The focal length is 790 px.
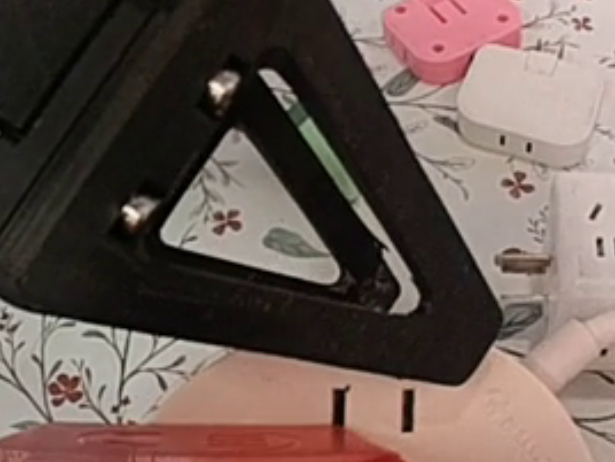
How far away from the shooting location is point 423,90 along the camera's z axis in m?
0.38

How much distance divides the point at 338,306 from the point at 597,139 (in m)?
0.27

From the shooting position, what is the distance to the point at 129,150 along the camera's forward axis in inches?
4.08

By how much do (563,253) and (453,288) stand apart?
141 mm

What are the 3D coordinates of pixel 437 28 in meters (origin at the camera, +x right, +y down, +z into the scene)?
(0.067, -0.100, 0.384)

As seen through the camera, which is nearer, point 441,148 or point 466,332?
point 466,332

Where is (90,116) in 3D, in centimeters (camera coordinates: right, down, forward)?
(-2.9, -1.5, 10.2)

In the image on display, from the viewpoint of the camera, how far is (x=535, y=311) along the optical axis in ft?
1.01

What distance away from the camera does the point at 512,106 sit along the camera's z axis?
1.140 ft

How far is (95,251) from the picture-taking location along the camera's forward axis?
10.4cm

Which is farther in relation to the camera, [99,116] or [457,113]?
[457,113]

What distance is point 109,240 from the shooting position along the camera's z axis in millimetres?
105

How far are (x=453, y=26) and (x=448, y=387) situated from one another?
285mm

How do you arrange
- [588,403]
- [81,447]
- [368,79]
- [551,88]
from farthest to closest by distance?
[551,88], [588,403], [368,79], [81,447]

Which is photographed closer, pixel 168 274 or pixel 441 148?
pixel 168 274

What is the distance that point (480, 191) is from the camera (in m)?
0.34

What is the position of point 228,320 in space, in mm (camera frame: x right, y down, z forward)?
(-12, 13, 116)

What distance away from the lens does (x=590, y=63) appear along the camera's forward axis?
1.236 ft

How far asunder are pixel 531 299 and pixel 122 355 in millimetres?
171

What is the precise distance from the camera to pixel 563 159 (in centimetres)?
34.1

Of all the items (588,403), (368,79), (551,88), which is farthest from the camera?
(551,88)
